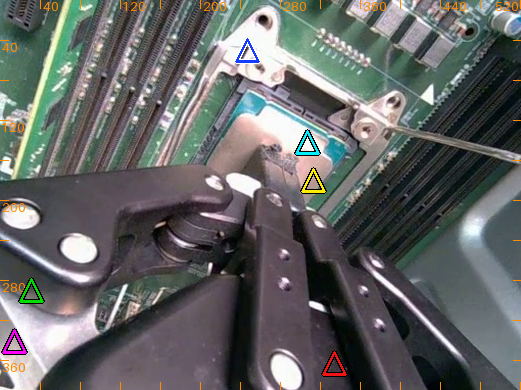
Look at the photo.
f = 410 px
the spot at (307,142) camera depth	15.0 centimeters
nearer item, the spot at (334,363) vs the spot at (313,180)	the spot at (334,363)
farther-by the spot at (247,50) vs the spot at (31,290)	7.0 centimeters
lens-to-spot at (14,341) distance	6.2 centimeters
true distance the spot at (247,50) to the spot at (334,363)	9.9 centimeters
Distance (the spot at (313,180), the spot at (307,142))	1.6 centimeters
